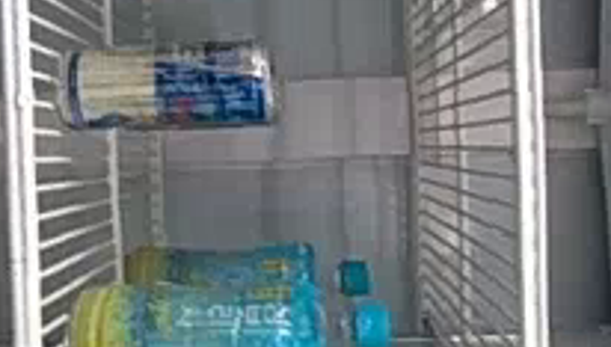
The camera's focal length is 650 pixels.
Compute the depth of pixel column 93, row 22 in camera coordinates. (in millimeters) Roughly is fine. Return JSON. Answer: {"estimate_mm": 494}
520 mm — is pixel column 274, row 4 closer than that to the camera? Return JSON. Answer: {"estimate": false}
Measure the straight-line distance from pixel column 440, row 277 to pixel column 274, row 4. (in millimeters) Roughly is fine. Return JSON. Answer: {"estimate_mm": 337}
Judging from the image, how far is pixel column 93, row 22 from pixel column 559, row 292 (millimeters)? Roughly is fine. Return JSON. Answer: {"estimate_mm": 547}
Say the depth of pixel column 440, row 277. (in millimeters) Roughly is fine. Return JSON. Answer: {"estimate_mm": 610}
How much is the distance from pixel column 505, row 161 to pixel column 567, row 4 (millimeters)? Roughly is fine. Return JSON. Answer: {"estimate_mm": 179}
